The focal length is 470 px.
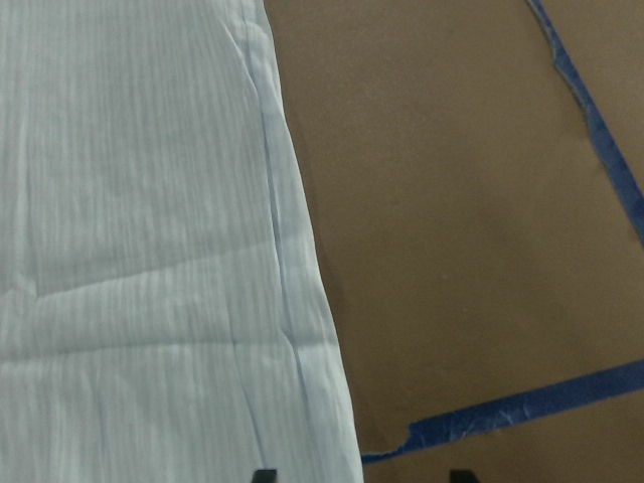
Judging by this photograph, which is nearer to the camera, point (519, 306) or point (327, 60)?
point (519, 306)

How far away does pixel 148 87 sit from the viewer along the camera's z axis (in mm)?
235

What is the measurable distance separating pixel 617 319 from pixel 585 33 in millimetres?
139

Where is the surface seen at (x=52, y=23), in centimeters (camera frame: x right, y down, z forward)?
(-14.9, -11.9, 25.4)

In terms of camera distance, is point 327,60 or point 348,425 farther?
point 327,60

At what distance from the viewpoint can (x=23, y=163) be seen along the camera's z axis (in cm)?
22.6

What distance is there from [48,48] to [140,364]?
180mm

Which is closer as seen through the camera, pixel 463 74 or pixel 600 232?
pixel 600 232

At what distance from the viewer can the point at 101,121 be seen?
0.231 m

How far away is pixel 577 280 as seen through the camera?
18.8cm

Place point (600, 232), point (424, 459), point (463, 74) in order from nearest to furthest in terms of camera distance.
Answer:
1. point (424, 459)
2. point (600, 232)
3. point (463, 74)

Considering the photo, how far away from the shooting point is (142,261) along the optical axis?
20.5 centimetres

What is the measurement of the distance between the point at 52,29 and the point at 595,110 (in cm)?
28.0

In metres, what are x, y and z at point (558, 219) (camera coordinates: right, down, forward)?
(0.100, -0.009, 0.197)

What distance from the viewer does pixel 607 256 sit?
0.190 m

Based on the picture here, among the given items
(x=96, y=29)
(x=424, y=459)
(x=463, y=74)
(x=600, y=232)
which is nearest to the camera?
(x=424, y=459)

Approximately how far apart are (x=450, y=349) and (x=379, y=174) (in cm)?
8.1

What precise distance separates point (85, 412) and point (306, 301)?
9.8 centimetres

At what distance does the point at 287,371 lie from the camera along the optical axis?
0.599 feet

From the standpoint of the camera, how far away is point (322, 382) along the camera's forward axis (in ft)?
0.590

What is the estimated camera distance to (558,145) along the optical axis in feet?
0.682

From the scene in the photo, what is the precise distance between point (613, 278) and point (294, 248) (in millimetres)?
130

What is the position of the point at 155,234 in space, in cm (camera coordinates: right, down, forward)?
(-7.5, -0.2, 20.8)
